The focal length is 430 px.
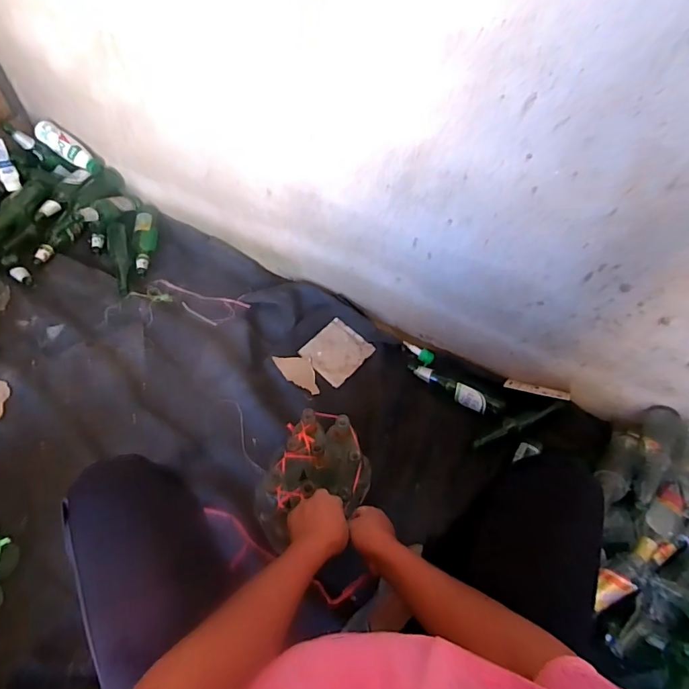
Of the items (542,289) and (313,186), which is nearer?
(542,289)

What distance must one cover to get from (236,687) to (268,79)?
3.139ft

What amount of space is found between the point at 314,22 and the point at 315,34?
0.017 metres

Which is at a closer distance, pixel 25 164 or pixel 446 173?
pixel 446 173

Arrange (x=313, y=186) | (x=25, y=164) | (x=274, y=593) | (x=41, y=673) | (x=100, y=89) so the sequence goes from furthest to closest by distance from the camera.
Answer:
(x=25, y=164)
(x=100, y=89)
(x=313, y=186)
(x=41, y=673)
(x=274, y=593)

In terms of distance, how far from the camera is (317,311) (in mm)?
1215

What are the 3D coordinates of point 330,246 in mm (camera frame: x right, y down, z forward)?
(-36, -250, 1114)

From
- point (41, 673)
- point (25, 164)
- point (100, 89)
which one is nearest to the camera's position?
point (41, 673)

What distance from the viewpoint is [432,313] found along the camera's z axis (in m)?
1.119

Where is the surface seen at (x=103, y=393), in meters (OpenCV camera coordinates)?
(-0.591, 0.120, 1.053)

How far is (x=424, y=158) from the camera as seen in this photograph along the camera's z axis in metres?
0.827

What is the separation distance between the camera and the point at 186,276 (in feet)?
4.299

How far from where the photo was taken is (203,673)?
391mm

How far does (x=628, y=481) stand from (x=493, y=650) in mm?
634

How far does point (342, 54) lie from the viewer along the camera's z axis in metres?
0.770

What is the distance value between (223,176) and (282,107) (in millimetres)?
298

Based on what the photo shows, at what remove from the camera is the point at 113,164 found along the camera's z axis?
1.322 meters

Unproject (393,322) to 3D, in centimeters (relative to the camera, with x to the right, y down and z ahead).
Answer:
(13.9, -6.1, 123.2)

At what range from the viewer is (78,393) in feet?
3.435

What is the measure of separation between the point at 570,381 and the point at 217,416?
85.3cm

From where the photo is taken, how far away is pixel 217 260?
1.316m

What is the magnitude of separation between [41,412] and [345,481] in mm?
740

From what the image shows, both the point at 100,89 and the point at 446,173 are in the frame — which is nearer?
the point at 446,173
